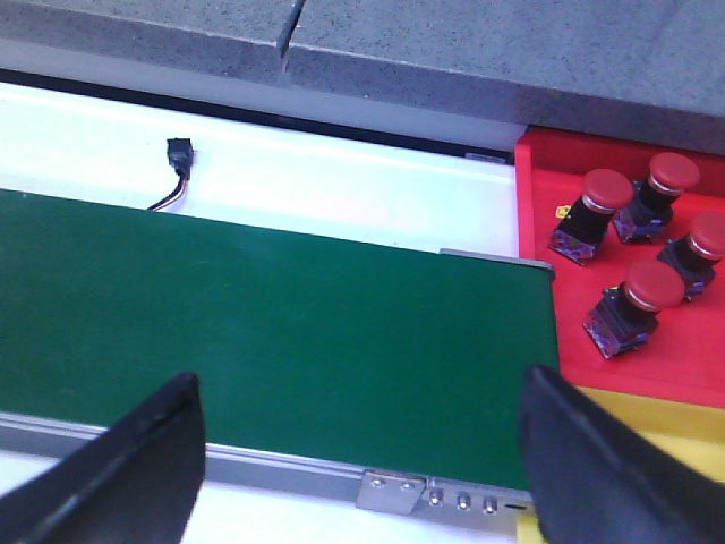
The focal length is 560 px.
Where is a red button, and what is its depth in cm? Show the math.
Location: (607, 187)
Endpoints: (584, 182), (632, 194)
Size in pixels = √((632 − 584)² + (194 − 182)²) = 49 px
Actual size ≈ 3.5 cm
Depth = focal length × actual size ÷ size in pixels = 560 × 3.5 ÷ 49 = 40.0 cm
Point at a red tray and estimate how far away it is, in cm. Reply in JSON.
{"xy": [681, 365], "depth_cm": 41.5}
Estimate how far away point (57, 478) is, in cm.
7.5
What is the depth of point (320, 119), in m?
0.539
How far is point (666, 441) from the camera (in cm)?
38.1
